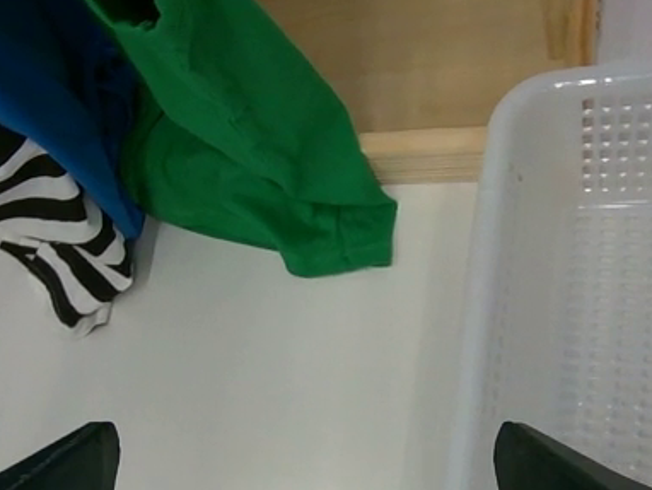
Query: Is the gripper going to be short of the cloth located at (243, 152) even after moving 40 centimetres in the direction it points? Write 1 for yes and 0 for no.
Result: 0
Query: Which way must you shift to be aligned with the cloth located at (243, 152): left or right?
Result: left
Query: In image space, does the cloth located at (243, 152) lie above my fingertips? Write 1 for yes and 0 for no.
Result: 1
